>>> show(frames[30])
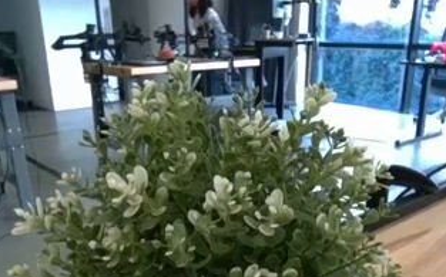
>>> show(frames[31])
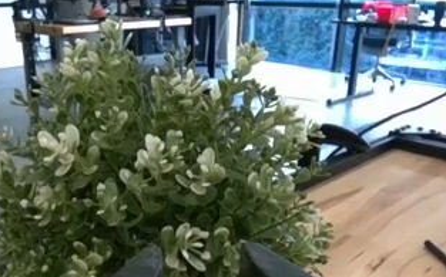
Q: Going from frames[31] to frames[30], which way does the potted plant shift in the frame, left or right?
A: Right.
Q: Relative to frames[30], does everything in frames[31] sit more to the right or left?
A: Left.
